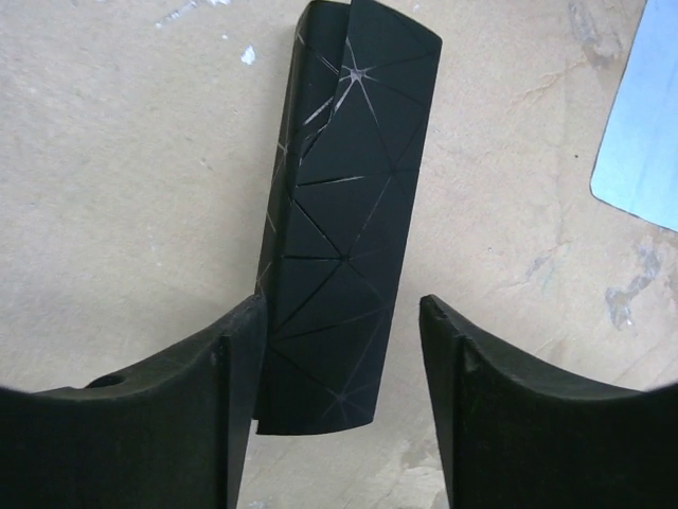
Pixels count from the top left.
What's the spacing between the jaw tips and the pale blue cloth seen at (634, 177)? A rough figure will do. 9 in
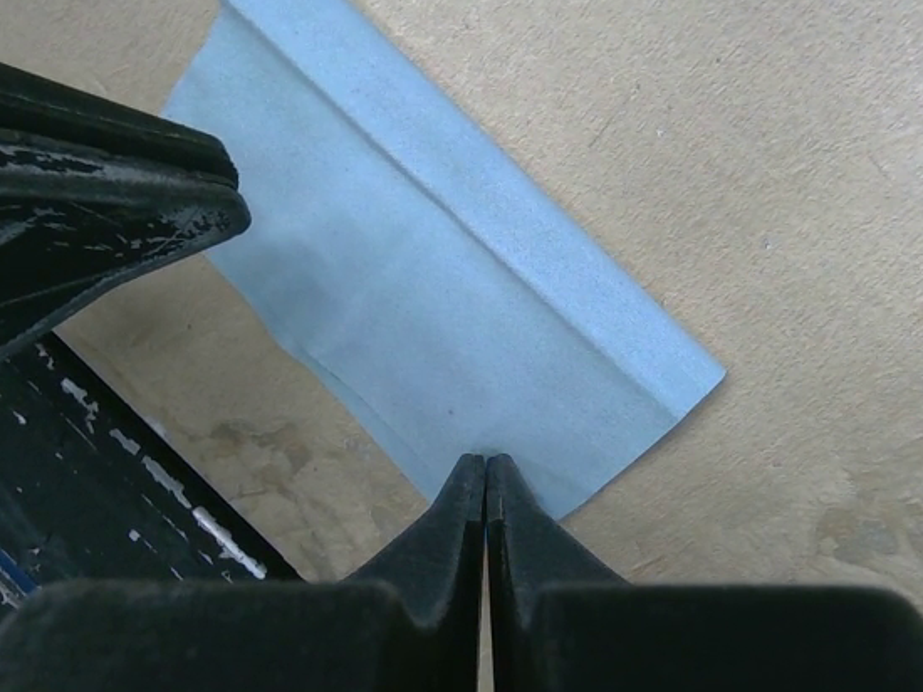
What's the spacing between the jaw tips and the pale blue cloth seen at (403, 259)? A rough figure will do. 2 in
